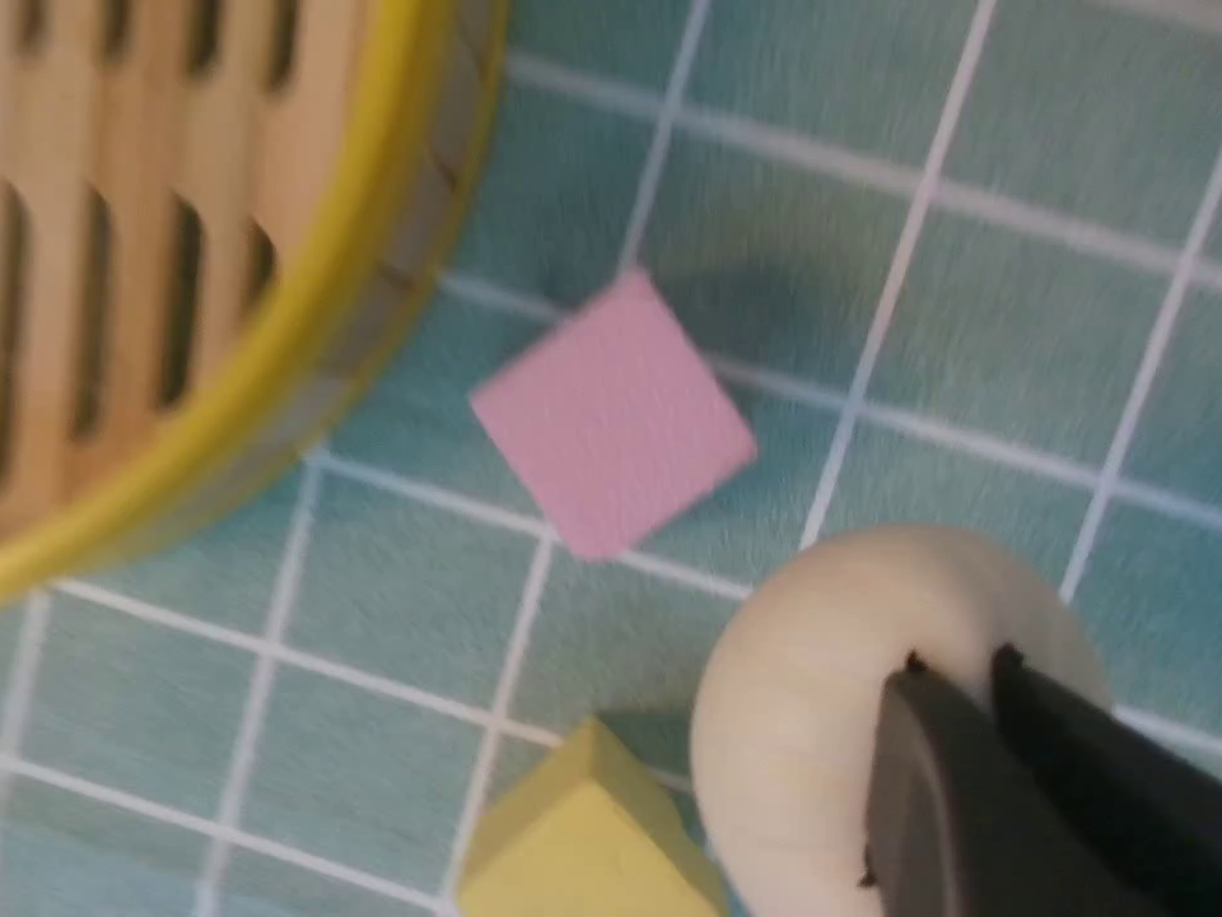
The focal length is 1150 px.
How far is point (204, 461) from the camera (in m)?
0.163
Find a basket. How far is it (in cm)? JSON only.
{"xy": [66, 220], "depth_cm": 19.9}
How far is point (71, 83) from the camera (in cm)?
19.6
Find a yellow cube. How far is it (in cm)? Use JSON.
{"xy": [587, 851], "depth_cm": 19.6}
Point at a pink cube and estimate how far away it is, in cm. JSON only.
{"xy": [610, 418], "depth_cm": 18.7}
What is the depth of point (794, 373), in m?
0.218
